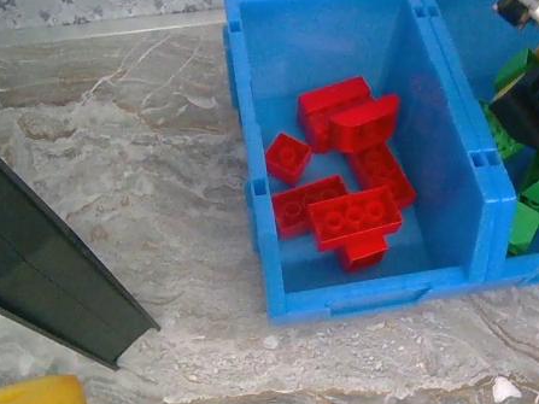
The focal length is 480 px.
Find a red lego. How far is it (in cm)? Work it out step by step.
Pixel: (287, 156)
Opposite edges: (277, 178), (296, 140)
Size in the image = sqrt((296 - 277)^2 + (178 - 140)^2) = 42 px
Real size: about 3.8 cm
Distance from the camera = focal length * real size / size in the image = 480 * 3.8 / 42 = 43.4 cm
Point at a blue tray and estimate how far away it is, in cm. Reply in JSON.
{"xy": [427, 41], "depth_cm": 34.9}
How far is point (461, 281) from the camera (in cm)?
32.9
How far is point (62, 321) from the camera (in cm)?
24.4
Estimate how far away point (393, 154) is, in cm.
42.5
